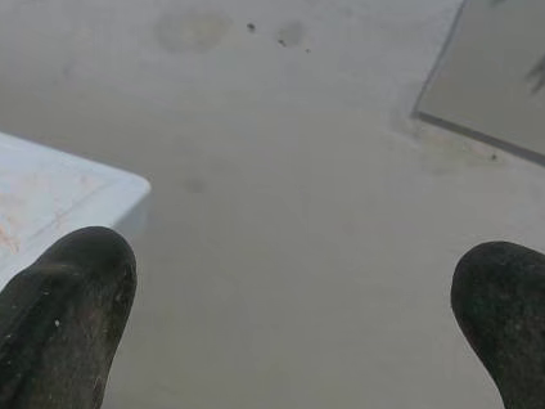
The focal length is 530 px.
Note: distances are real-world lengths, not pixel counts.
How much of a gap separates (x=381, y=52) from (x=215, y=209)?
0.829 feet

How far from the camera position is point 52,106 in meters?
0.60

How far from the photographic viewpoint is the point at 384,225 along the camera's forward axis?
0.58 m

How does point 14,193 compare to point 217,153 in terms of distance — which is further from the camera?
point 217,153

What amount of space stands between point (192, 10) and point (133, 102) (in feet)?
0.40

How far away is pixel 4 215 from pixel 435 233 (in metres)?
0.43

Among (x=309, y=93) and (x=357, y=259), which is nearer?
(x=309, y=93)

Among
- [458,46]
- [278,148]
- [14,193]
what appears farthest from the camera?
[278,148]

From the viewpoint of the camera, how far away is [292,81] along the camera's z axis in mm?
546

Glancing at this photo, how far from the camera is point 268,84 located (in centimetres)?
55.1

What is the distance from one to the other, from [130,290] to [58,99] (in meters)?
0.56

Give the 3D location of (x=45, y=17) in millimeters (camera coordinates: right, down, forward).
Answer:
(-251, -207, 570)

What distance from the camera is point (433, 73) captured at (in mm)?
518

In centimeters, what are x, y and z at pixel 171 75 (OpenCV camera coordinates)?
(-11.0, -14.0, 56.7)

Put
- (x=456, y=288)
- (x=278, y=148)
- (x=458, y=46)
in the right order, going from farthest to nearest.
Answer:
(x=278, y=148) → (x=458, y=46) → (x=456, y=288)

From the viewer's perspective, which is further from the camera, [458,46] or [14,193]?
[458,46]

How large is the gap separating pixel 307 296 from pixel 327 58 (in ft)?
0.92

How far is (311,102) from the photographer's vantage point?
1.803 feet

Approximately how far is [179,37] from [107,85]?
103mm

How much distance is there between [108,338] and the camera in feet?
0.29

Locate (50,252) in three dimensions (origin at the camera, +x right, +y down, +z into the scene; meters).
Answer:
(-0.037, 0.008, 0.087)

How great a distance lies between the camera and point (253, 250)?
2.041 ft

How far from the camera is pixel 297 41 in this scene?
0.53m
